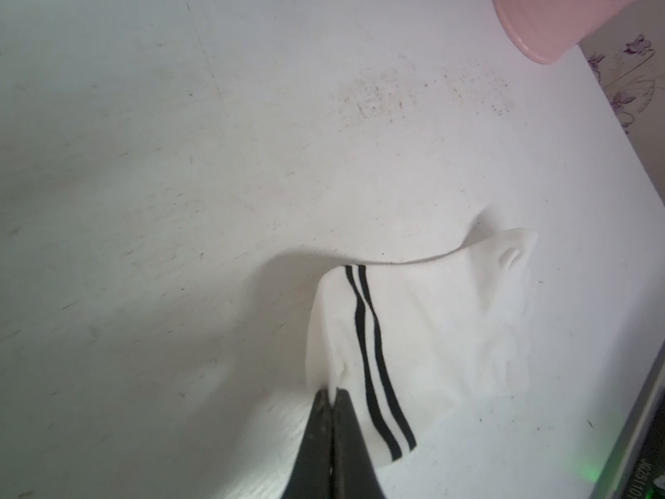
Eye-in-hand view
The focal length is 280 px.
In terms of depth, which comes first from the camera: point (532, 406) or point (67, 306)? Tell me briefly.
The nearer to the camera, of point (532, 406) and point (67, 306), is point (67, 306).

In terms of depth, which comes first from the camera: point (8, 446) or point (502, 155)? Tell me briefly.
The nearer to the camera, of point (8, 446) and point (502, 155), is point (8, 446).

In terms of depth, which comes first from the camera: point (587, 440) or point (68, 43)? Tell me briefly.
The nearer to the camera, of point (587, 440) and point (68, 43), is point (68, 43).

Point (502, 155) and point (8, 446): distance? Tell me briefly.
Point (8, 446) lies at a distance from point (502, 155) of about 28.9 cm.

What distance separates point (96, 143) from the camera? Tell me briefly.
Point (96, 143) lies at roughly 11.5 cm from the camera.

Work out how far point (587, 440) is from point (68, 43). Tell me briefly.
The distance separating point (587, 440) and point (68, 43) is roughly 35.7 cm.

